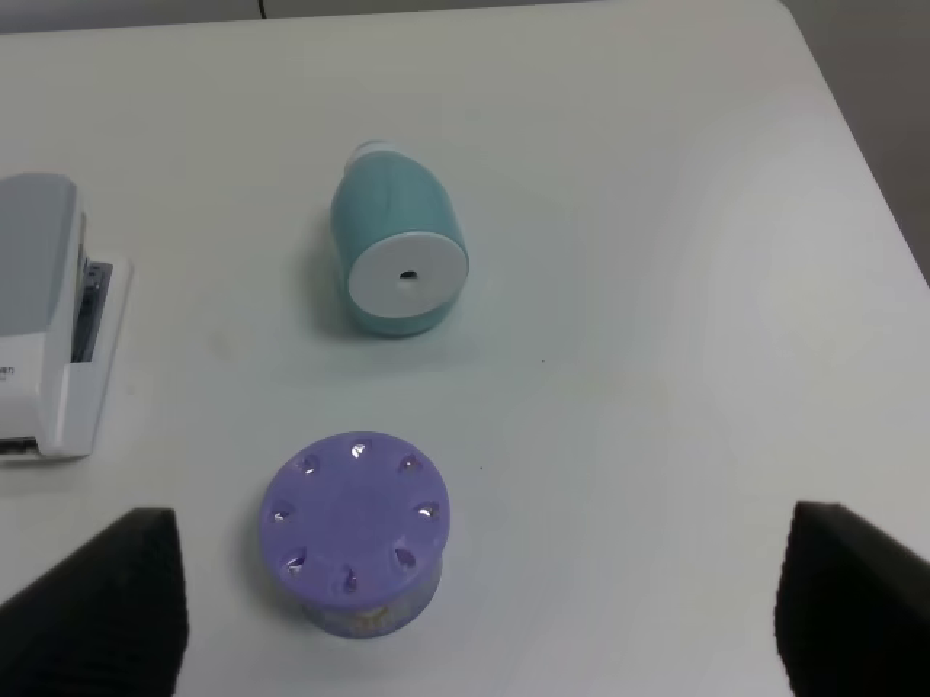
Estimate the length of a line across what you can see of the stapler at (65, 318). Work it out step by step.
Real size ~ 13.6 cm
Edges: (65, 177), (65, 458)
Size in the image = 458 - 177 = 281 px
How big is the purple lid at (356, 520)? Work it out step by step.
Real size ~ 7.4 cm
Edges: (261, 544), (446, 498)
Size in the image = sqrt((446 - 261)**2 + (544 - 498)**2) = 191 px
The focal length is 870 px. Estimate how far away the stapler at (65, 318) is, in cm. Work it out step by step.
Depth = focal length * real size / size in the image = 870 * 13.6 / 281 = 42.1 cm
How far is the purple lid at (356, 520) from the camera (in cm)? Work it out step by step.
Depth = focal length * real size / size in the image = 870 * 7.4 / 191 = 33.7 cm
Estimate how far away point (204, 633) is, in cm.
37.7
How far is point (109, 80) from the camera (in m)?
0.625
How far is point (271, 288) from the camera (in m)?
0.497
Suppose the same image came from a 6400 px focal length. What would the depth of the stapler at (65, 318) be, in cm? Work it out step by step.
Depth = focal length * real size / size in the image = 6400 * 13.6 / 281 = 309.8 cm
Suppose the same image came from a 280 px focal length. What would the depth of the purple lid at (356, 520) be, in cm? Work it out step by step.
Depth = focal length * real size / size in the image = 280 * 7.4 / 191 = 10.8 cm
